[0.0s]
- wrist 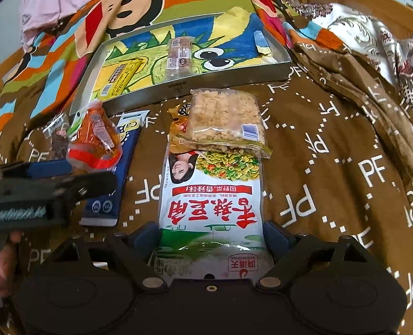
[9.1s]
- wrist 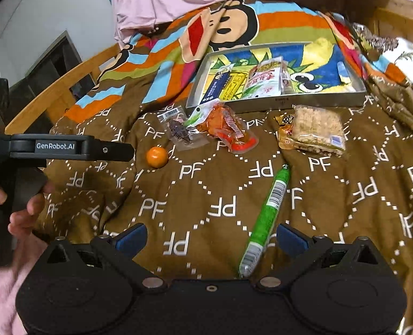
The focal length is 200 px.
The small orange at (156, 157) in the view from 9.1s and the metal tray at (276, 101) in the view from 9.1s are 22.0 centimeters apart.
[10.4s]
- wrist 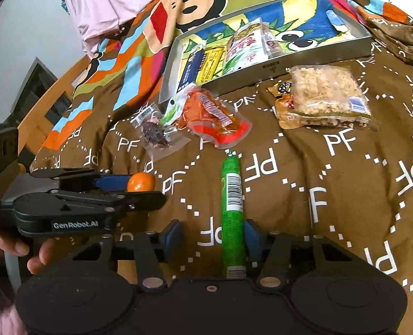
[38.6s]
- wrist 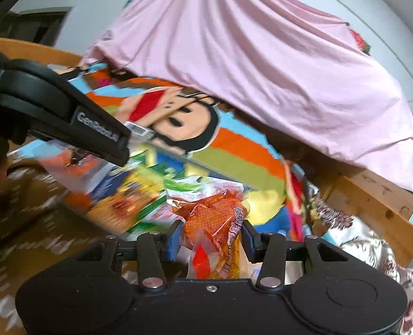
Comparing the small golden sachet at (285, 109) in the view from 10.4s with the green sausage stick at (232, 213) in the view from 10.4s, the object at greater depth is the small golden sachet.
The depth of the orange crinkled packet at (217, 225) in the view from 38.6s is 12.2 centimeters.
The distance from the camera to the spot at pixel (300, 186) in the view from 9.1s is 20.0 centimeters.
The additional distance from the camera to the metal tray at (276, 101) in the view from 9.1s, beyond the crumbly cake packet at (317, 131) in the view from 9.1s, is 9.0 centimeters.
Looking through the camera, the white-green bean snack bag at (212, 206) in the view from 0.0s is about 14.6 centimeters away.
